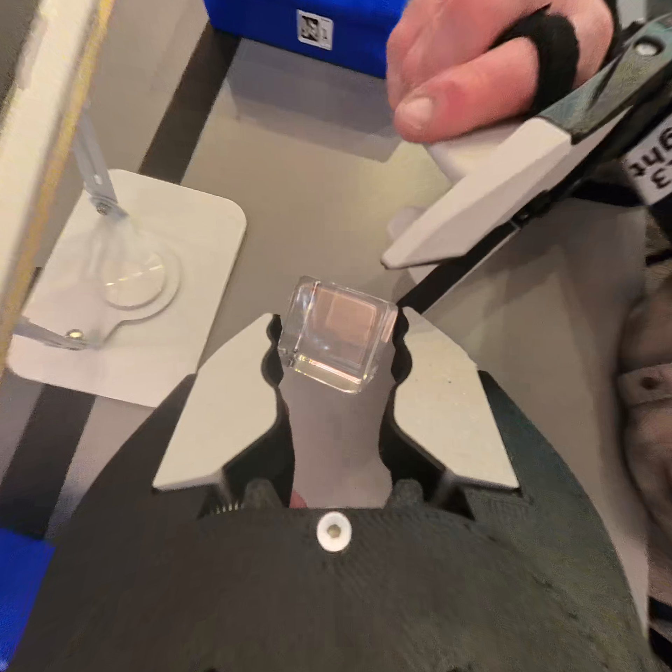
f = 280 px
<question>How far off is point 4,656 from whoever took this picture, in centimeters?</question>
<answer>Around 14.4 cm</answer>
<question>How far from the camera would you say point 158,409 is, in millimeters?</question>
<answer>Around 77 mm</answer>
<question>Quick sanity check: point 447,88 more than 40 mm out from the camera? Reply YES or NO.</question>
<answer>YES</answer>
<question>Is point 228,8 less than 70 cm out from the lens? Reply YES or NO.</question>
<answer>YES</answer>
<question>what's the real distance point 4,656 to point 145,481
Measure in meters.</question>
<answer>Around 0.203 m</answer>
